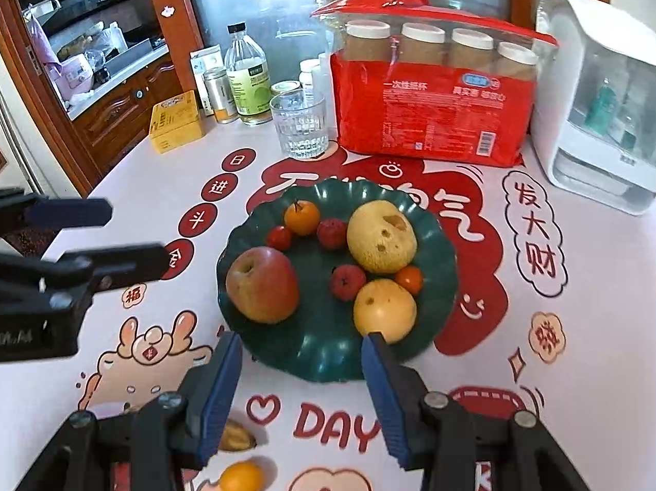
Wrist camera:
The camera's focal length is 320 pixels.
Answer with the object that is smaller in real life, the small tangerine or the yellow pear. small tangerine
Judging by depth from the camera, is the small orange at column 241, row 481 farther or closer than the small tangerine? closer
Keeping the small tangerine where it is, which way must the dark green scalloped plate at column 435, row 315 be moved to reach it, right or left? left
